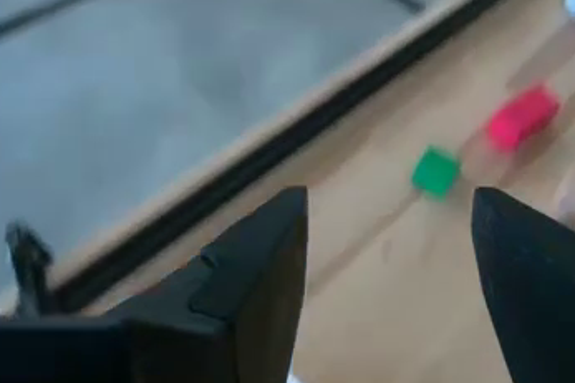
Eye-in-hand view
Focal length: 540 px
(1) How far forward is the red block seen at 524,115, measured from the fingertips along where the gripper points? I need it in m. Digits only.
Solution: 0.340
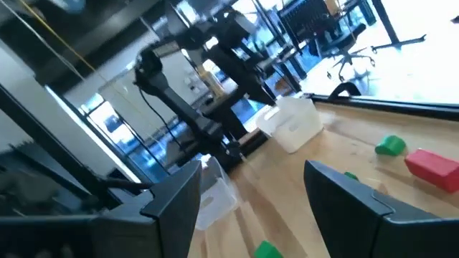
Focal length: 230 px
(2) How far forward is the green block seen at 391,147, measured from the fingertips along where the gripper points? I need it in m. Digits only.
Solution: 0.264
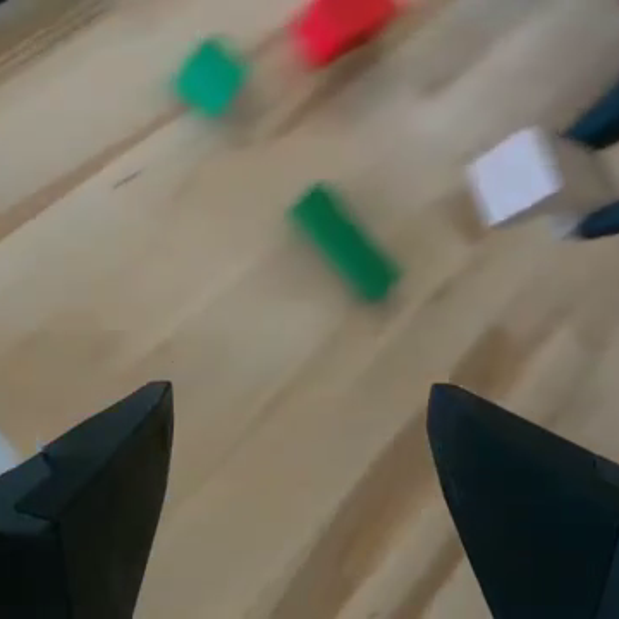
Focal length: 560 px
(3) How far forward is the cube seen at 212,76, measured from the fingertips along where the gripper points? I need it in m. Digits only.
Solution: 0.231
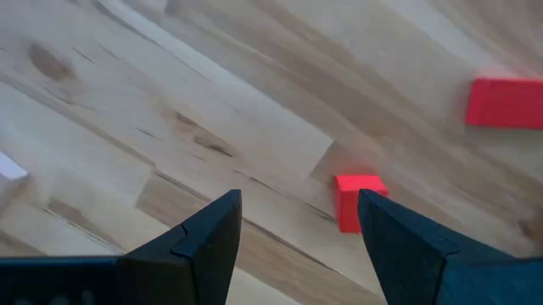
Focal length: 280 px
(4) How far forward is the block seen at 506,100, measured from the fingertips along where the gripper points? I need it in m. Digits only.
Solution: 0.077
